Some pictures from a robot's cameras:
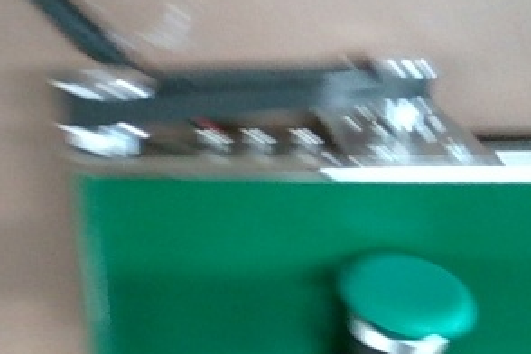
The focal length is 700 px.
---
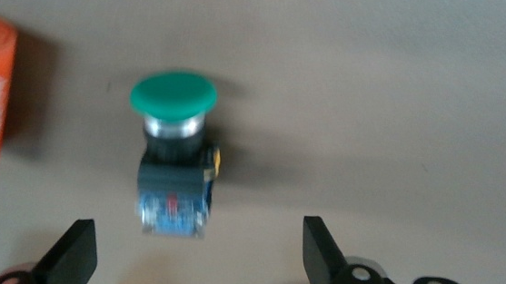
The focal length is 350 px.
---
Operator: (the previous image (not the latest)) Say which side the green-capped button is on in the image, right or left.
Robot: right
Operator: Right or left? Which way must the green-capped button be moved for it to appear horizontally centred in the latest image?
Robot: right
